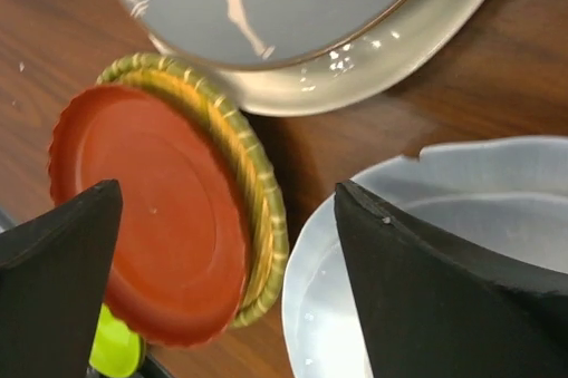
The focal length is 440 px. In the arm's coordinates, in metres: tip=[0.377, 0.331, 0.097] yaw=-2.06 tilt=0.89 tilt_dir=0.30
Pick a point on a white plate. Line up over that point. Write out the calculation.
White plate: at (368, 65)
Where the gripper would land: (338, 136)
Gap right in the picture ≈ 0.020 m
Gap up in the picture ≈ 0.038 m
Picture right, in the arm's axes = (cos(yaw), sin(yaw)) = (cos(-2.06), sin(-2.06)) = (-0.470, -0.883)
Picture up, in the arm's axes = (-sin(yaw), cos(yaw)) = (0.883, -0.470)
Move = gap right · picture right + gap up · picture up = 0.020 · (-0.470, -0.883) + 0.038 · (0.883, -0.470) = (0.024, -0.036) m
Target = tip + move = (0.377, 0.331) + (0.024, -0.036) = (0.401, 0.295) m
Length of the move = √(0.024² + (-0.036)²) = 0.043 m
Lined up before moving (within 0.02 m)? 0.043 ≥ 0.02, so no
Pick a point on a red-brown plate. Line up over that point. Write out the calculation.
Red-brown plate: at (180, 265)
Where the gripper would land: (338, 136)
Gap right in the picture ≈ -0.096 m
Gap up in the picture ≈ -0.103 m
Picture right, in the arm's axes = (cos(yaw), sin(yaw)) = (cos(-2.06), sin(-2.06)) = (-0.470, -0.883)
Picture up, in the arm's axes = (-sin(yaw), cos(yaw)) = (0.883, -0.470)
Move = gap right · picture right + gap up · picture up = -0.096 · (-0.470, -0.883) + (-0.103) · (0.883, -0.470) = (-0.046, 0.133) m
Target = tip + move = (0.377, 0.331) + (-0.046, 0.133) = (0.331, 0.464) m
Length of the move = √((-0.046)² + 0.133²) = 0.141 m
Lined up before moving (within 0.02 m)? 0.141 ≥ 0.02, so no
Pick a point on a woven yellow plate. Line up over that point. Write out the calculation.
Woven yellow plate: at (167, 78)
Where the gripper would land: (338, 136)
Gap right in the picture ≈ -0.094 m
Gap up in the picture ≈ 0.020 m
Picture right, in the arm's axes = (cos(yaw), sin(yaw)) = (cos(-2.06), sin(-2.06)) = (-0.470, -0.883)
Picture up, in the arm's axes = (-sin(yaw), cos(yaw)) = (0.883, -0.470)
Move = gap right · picture right + gap up · picture up = -0.094 · (-0.470, -0.883) + 0.020 · (0.883, -0.470) = (0.062, 0.074) m
Target = tip + move = (0.377, 0.331) + (0.062, 0.074) = (0.439, 0.405) m
Length of the move = √(0.062² + 0.074²) = 0.097 m
Lined up before moving (within 0.02 m)? 0.097 ≥ 0.02, so no
